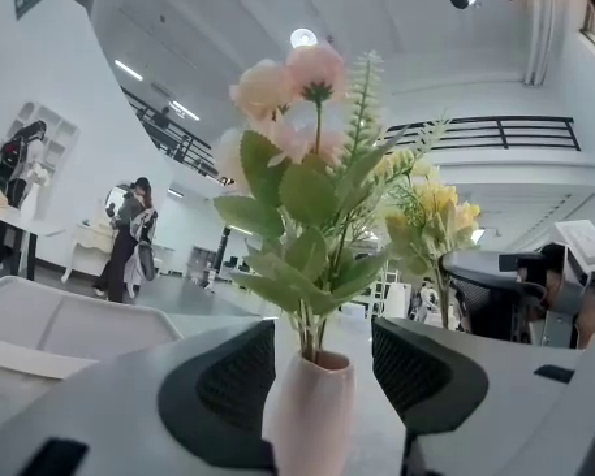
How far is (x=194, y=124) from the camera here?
6.47 metres

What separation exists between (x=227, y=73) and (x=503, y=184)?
6.82 m

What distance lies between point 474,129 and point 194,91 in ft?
24.48

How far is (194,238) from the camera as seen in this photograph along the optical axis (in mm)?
5263

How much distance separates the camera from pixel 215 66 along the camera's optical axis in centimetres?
430.9

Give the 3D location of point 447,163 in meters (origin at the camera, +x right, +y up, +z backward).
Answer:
(1.892, 0.952, -1.965)

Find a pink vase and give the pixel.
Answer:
(309,420)

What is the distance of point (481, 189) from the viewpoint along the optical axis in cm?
188.8

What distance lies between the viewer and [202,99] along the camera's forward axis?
17.775ft

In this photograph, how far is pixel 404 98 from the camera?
3048mm

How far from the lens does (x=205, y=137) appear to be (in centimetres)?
712.4

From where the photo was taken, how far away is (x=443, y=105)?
2597mm

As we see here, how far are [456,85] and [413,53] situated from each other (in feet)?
4.25

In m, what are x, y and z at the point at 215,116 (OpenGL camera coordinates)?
(-3.018, 4.239, -6.101)
